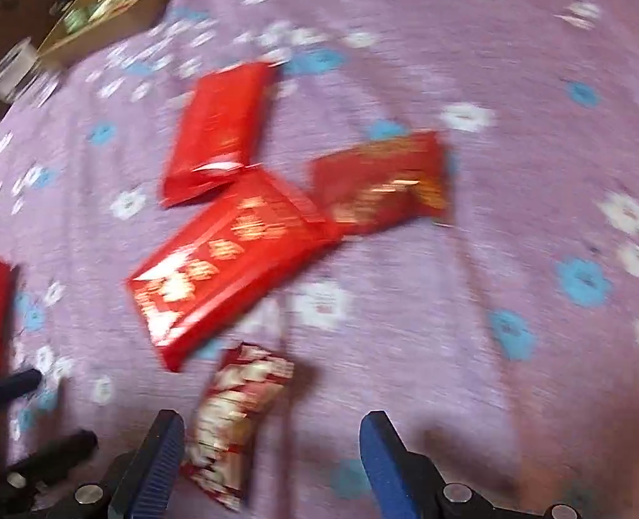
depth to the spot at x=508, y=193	18.8 centimeters
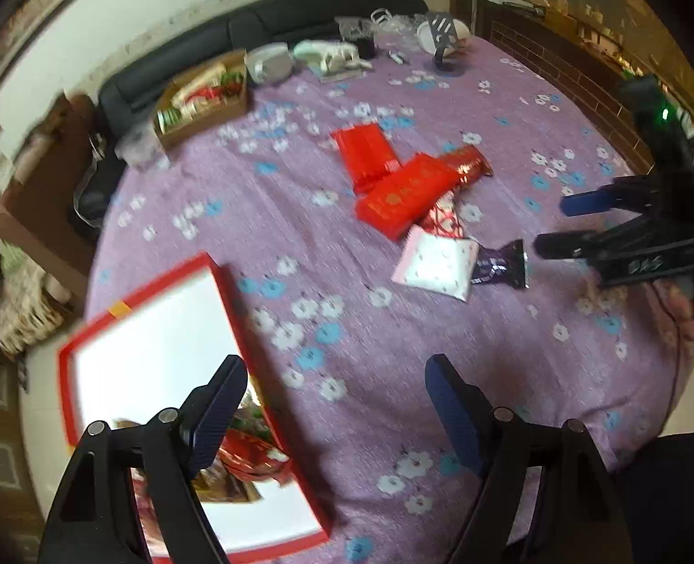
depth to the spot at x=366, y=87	37.7 centimeters
